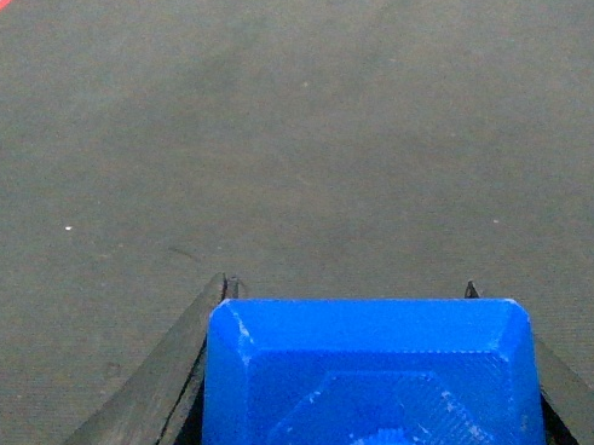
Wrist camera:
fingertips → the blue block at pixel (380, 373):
4.0 cm
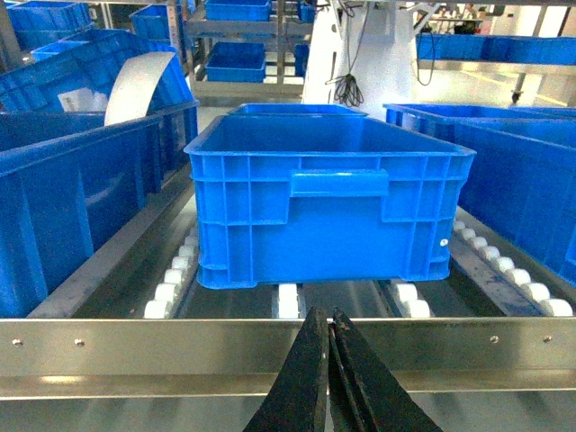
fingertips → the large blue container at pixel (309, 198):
29.7 cm
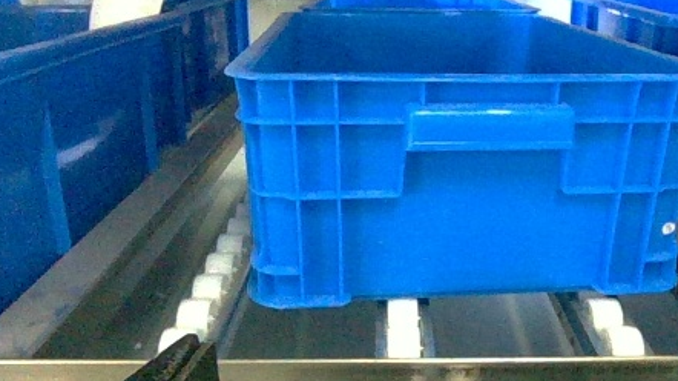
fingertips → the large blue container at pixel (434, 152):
29.6 cm
